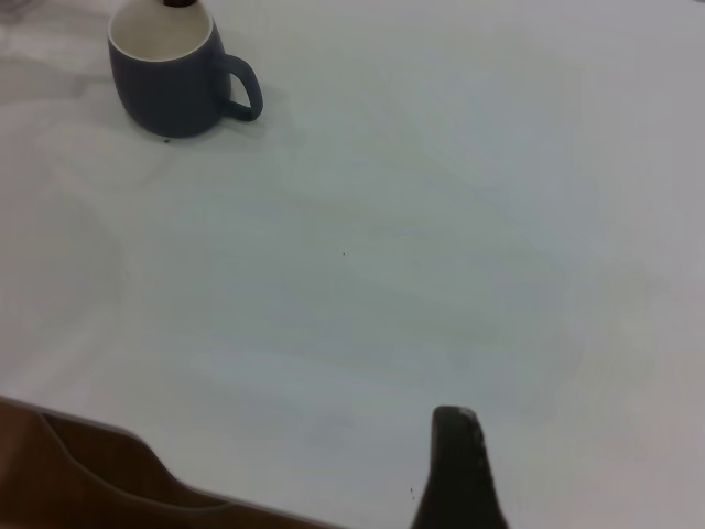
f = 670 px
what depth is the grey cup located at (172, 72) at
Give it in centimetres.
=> I'd say 50.8 cm.
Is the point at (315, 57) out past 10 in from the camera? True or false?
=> True
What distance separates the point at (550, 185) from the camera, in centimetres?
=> The depth is 56.7 cm.
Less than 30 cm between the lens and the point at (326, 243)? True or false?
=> False
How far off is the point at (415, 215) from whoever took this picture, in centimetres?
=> The camera is 54.8 cm from the point at (415, 215).
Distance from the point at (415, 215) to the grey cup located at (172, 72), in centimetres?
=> ~21.8 cm
